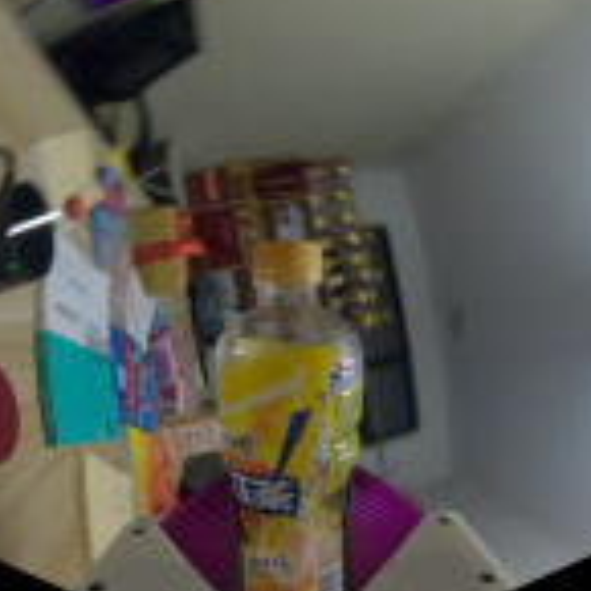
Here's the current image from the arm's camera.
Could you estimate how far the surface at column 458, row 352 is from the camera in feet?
In this image, the depth of the surface at column 458, row 352 is roughly 11.1 feet.
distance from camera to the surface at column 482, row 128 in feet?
The distance between the lens and the surface at column 482, row 128 is 7.6 feet.
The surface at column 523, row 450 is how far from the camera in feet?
The surface at column 523, row 450 is at a depth of 7.9 feet.
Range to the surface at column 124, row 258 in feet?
In camera coordinates, the surface at column 124, row 258 has a depth of 2.2 feet.
